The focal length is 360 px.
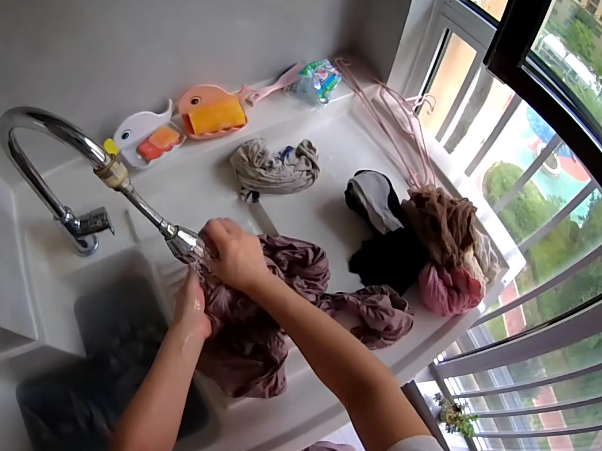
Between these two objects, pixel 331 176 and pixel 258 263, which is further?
pixel 331 176

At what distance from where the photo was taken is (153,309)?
64.4 cm

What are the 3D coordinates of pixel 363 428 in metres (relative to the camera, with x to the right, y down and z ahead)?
(0.087, 0.234, 0.364)

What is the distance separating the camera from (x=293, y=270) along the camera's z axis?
63.7 centimetres

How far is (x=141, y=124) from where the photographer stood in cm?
60.8

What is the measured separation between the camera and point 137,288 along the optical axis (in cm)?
63.8

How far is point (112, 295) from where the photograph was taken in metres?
0.621

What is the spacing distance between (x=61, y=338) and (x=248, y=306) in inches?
14.02

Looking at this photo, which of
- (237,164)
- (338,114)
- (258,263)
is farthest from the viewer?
(338,114)

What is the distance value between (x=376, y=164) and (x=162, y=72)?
1.606 ft

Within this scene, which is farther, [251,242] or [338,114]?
[338,114]

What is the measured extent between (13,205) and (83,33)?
37.3 cm

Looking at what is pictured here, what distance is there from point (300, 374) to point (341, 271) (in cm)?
19.7

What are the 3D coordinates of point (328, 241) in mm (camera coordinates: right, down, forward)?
(52, 30, 665)

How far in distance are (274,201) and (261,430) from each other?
421mm

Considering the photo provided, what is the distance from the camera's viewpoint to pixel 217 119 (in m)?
0.659

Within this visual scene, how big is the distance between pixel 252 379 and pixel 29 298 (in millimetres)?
408

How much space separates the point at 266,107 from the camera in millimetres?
727

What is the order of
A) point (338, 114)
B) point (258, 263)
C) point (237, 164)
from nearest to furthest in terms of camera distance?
point (258, 263), point (237, 164), point (338, 114)

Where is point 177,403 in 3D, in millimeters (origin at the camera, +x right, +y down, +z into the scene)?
(-155, 253, 428)

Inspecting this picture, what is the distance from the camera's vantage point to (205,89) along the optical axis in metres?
0.652

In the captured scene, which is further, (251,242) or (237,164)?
(237,164)

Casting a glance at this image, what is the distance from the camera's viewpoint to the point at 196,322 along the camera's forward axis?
0.499m
